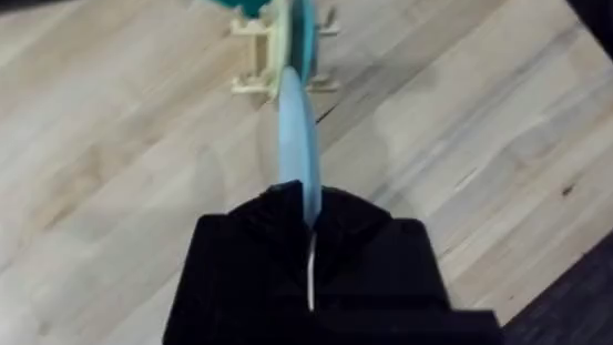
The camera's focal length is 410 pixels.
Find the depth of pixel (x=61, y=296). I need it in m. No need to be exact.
0.48 m
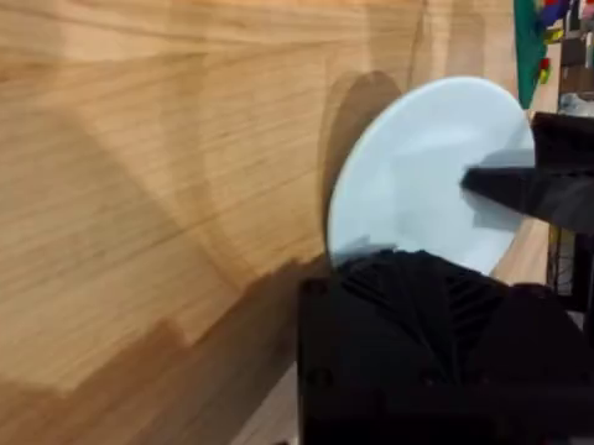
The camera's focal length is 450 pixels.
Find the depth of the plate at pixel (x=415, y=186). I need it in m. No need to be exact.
0.20 m
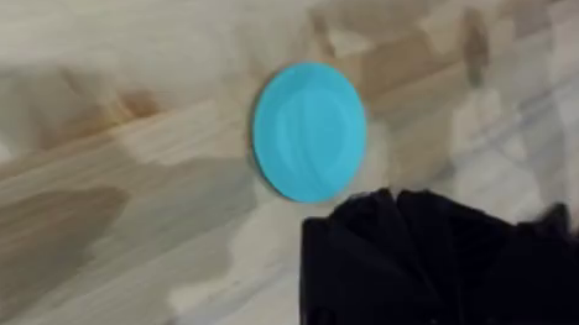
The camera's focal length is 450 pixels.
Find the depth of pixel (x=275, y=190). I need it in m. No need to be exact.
0.36 m
